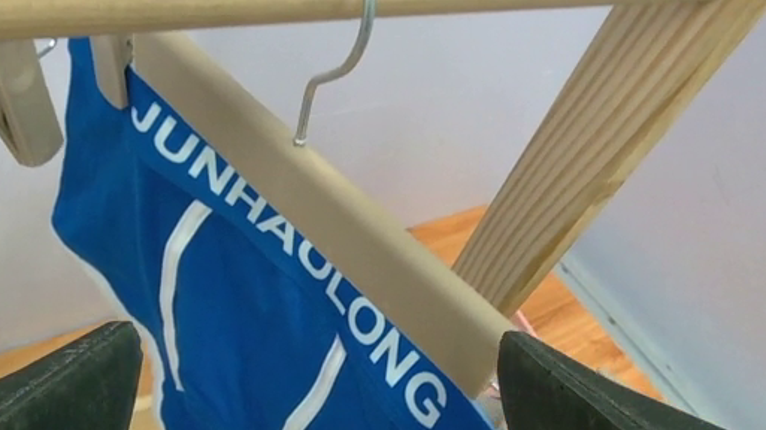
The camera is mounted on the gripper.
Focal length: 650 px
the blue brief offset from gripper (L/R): left 0.9 centimeters
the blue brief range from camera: 29.3 centimeters
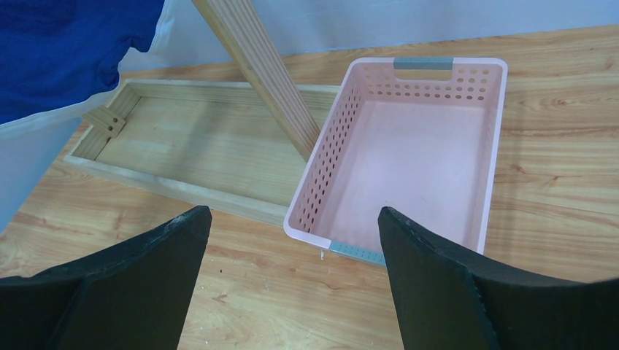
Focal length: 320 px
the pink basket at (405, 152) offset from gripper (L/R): right 15.1 centimeters
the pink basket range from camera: 46.2 centimeters
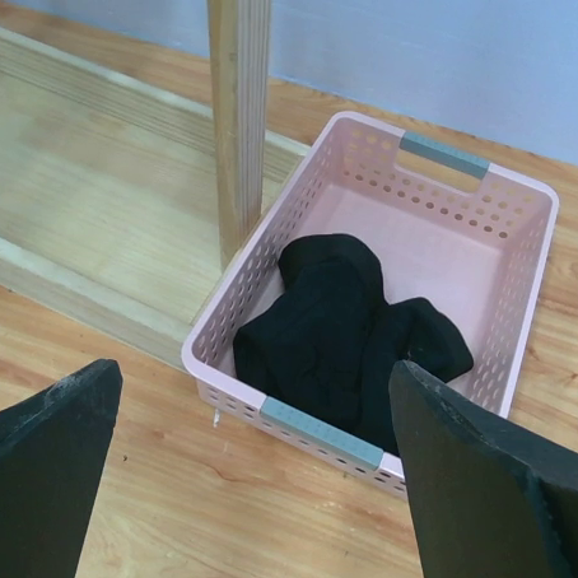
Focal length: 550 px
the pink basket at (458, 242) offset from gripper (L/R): right 18.3 centimeters
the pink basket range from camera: 53.2 centimeters
